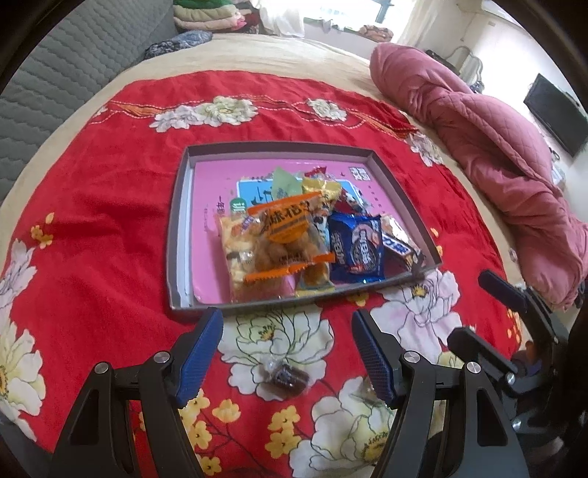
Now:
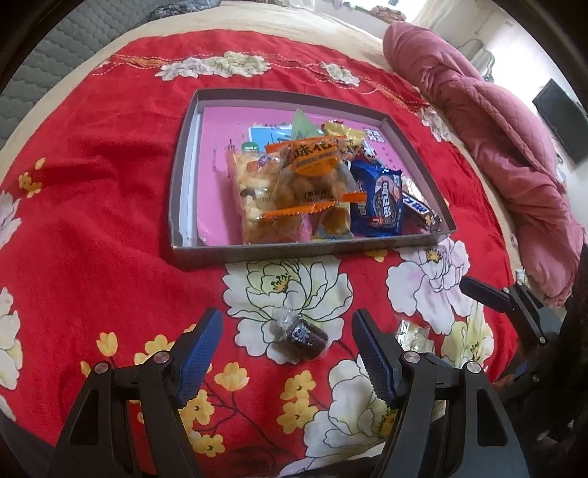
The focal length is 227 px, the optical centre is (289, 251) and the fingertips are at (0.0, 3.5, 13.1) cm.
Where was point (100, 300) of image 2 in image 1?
[114, 350]
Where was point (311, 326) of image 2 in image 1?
[294, 369]
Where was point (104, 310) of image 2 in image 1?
[118, 358]
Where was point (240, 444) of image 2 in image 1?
[234, 465]
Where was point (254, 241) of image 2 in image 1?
[240, 298]
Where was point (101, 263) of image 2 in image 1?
[113, 317]
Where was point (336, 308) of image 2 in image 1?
[319, 351]
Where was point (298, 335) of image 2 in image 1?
[281, 377]
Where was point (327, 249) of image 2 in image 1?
[308, 300]
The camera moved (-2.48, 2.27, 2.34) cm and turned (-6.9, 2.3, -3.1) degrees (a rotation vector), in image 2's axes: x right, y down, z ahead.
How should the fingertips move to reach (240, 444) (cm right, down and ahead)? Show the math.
Match in image 1: (234, 465)
Lens distortion: too large to triangulate
Estimated depth ~ 11.2 cm
Right of the camera ~ -3.4 cm
Down from the camera ~ 13.3 cm
From the fingertips = (right, down, depth) - fingertips = (-3.4, 13.3, 11.2) - (0.0, 3.5, 13.1) = (-3.4, 9.8, -1.9) cm
Between the fingers? no
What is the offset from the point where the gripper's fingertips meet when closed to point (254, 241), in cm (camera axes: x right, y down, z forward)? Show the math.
Match in image 1: (240, 298)
Lens distortion: too large to triangulate
Estimated depth ~ 16.5 cm
Right of the camera = (x - centre x) * depth / focal length = (254 - 289) * 16.5 / 227 = -2.5 cm
Down from the camera = (y - centre y) * depth / focal length = (241 - 251) * 16.5 / 227 = -0.7 cm
From the fingertips = (right, down, depth) - fingertips = (-2.5, -0.7, 16.5) - (0.0, 3.5, 13.1) = (-2.5, -4.2, 3.4) cm
Between the fingers? no
